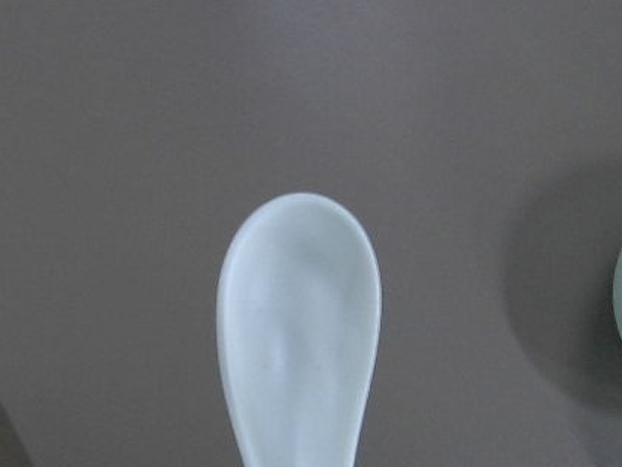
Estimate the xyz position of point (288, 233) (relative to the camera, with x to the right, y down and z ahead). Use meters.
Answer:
(-0.006, 0.000, 0.174)

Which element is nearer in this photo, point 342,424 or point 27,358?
point 342,424

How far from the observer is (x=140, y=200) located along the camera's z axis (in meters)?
0.334

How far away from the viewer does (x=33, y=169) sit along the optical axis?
0.328 m

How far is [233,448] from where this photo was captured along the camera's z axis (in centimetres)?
31.8

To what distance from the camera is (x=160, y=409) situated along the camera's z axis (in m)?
0.315

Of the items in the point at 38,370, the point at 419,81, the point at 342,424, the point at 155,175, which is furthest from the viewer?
the point at 419,81

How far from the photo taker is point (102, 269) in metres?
0.324

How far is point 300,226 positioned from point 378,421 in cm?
18.4

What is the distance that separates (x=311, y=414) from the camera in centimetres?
15.2

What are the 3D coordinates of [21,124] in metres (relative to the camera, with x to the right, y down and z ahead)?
(-0.141, -0.053, 0.332)

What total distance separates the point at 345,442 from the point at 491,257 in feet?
0.745

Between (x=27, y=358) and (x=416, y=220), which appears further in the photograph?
(x=416, y=220)

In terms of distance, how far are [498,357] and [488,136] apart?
114 mm

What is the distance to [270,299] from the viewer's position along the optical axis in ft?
0.541

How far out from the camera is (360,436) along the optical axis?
0.327 metres

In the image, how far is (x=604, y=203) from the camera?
1.231 ft

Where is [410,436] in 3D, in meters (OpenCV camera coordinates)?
(0.047, 0.097, 0.332)

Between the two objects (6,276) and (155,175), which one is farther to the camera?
(155,175)

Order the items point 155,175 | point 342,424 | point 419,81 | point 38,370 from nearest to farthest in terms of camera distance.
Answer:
point 342,424 → point 38,370 → point 155,175 → point 419,81

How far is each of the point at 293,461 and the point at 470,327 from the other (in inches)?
8.63

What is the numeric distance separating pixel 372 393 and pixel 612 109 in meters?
0.202

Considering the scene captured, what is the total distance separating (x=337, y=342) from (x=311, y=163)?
20.0 cm
